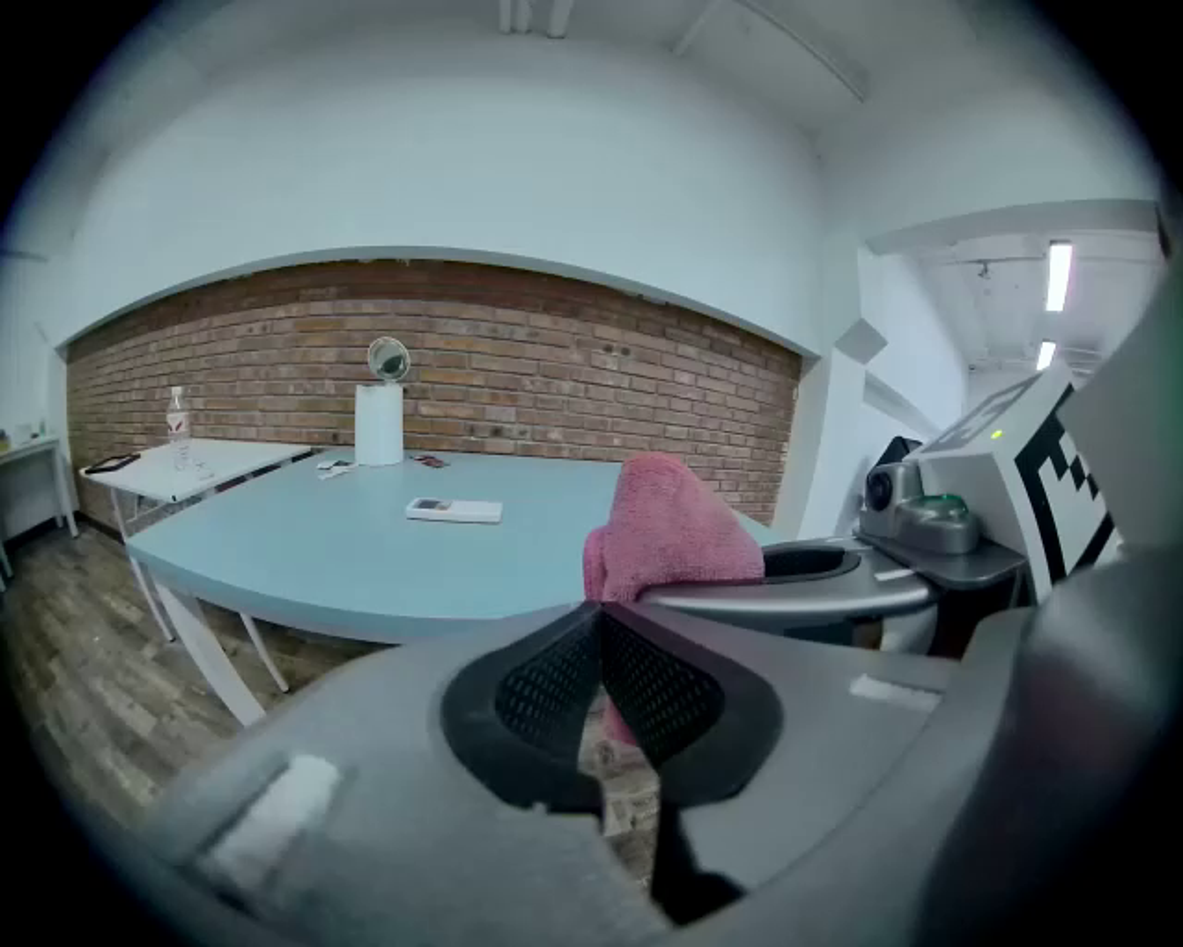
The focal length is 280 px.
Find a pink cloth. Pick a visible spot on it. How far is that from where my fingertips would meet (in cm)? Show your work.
Where the fingertips would meet: at (616, 594), depth ≈ 11.0 cm
Pink cloth: at (668, 531), depth ≈ 10.9 cm
Forward = object depth − fingertip depth = 10.9 − 11.0 = -0.1 cm
Right of the fingertips ≈ 2.1 cm
Down from the fingertips ≈ -2.7 cm
Straight-line distance = √(forward² + right² + down²) = √((-0.1)² + 2.1² + (-2.7)²) = 3.4 cm
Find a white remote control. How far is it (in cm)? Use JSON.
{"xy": [453, 511], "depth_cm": 42.1}
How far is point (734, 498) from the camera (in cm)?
133.8
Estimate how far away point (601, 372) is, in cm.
101.1
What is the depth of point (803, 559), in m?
0.113
